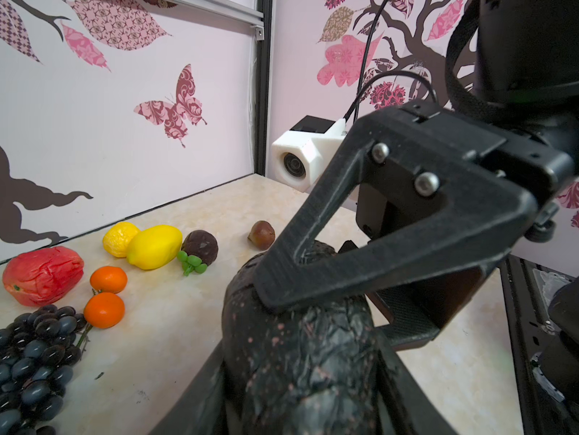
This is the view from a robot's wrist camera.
**closer one? the surface at (x=471, y=385) / the surface at (x=463, y=116)
Answer in JSON.**
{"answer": "surface at (x=463, y=116)"}

**Estimate how far from the lens the dark avocado at (x=297, y=358) is. (in cm) Answer in JSON.**
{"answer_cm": 6.7}

**Is the surface at (x=332, y=136) set back farther from the camera than the surface at (x=97, y=248)? Answer in JSON.**
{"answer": false}

**What's the spatial distance between the dark avocado at (x=297, y=358) and the surface at (x=97, y=248)? (in cm) Answer in JSON.**
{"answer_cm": 51.7}

